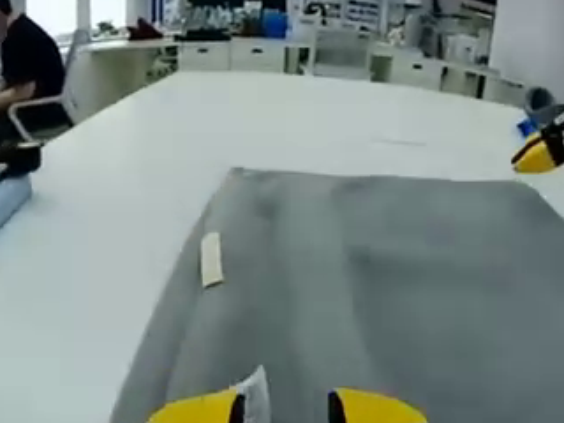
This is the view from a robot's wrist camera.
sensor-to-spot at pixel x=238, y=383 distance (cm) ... 16.4
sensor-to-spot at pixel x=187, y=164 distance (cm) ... 40.7
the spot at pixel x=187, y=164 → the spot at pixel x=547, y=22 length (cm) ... 345.7
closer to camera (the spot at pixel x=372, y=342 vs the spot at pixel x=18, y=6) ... spot at pixel x=372, y=342
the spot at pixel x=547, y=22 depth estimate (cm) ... 232.4
